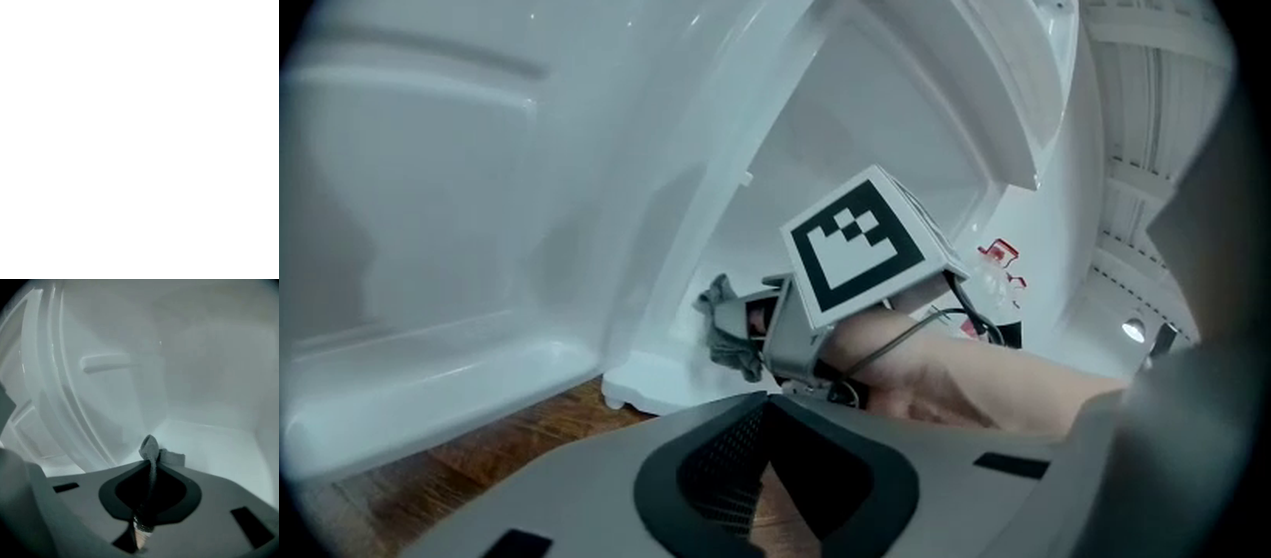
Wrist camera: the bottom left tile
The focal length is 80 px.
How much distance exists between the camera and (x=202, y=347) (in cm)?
8.7

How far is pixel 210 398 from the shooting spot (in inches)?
4.35

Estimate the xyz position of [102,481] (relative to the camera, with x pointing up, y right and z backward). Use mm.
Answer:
(-48, -30, -54)

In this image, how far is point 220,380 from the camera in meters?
0.09

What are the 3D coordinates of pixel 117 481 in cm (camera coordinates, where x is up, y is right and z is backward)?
(-4.9, -1.9, -5.7)

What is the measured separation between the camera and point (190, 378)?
0.12m

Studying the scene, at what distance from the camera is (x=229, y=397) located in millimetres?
88

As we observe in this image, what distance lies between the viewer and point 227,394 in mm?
89

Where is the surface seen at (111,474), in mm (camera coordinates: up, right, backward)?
(-49, -26, -65)

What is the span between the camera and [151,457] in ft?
0.34

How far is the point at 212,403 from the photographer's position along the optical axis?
0.11 meters

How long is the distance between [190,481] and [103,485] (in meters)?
0.07

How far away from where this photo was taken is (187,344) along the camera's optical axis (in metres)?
0.10
